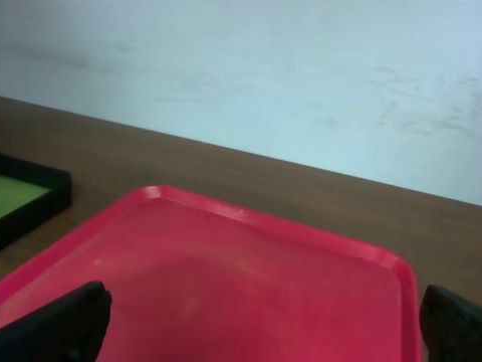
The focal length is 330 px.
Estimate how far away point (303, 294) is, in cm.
37.3
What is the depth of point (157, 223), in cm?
45.8
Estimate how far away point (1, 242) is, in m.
0.38
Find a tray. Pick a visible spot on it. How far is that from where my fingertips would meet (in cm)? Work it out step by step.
Where the fingertips would meet: pixel (262, 299), depth ≈ 9.5 cm
Tray: pixel (240, 286), depth ≈ 37.4 cm
Ahead = object depth − fingertip depth = 37.4 − 9.5 = 27.9 cm
Right of the fingertips ≈ -2.6 cm
Down from the fingertips ≈ 8.7 cm
Straight-line distance = √(ahead² + right² + down²) = √(27.9² + (-2.6)² + 8.7²) = 29.3 cm
